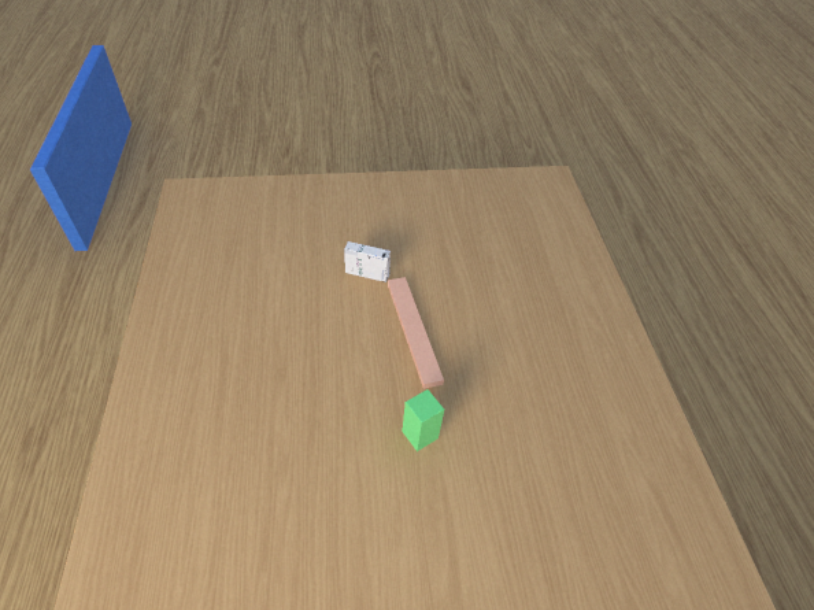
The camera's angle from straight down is 40°.
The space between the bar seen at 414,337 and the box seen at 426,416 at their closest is 5.5 centimeters.
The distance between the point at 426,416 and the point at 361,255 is 35.7 centimeters.
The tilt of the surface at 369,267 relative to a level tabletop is 90°.
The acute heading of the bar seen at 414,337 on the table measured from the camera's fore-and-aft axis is 19°.
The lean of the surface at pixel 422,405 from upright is 90°.
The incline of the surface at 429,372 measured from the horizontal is 1°.
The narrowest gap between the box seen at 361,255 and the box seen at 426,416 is 28.9 centimeters.
